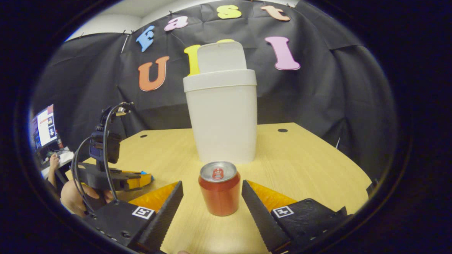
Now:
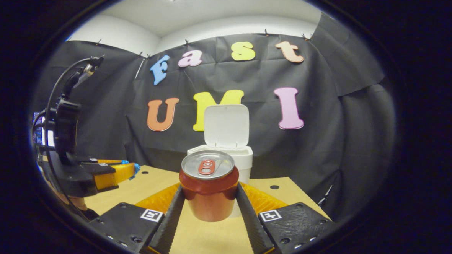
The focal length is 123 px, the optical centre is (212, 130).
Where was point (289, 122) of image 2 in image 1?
[285, 64]
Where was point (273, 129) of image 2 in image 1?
[270, 70]
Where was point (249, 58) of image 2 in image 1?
[236, 16]
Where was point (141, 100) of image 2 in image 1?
[131, 68]
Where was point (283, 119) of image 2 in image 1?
[278, 61]
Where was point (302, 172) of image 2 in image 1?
[307, 117]
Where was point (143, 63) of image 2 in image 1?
[128, 38]
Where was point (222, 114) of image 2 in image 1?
[216, 51]
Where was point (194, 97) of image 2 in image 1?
[185, 51]
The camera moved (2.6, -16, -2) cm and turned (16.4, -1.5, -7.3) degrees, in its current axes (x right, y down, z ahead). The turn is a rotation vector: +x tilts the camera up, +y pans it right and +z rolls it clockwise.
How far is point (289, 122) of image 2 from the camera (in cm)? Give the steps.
Same point in image 1: (285, 64)
Lens distortion: too large to triangulate
Depth by eye: about 61.3 cm
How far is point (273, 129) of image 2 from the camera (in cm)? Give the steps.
Same point in image 1: (270, 70)
Lens distortion: too large to triangulate
Depth by eye: about 66.3 cm
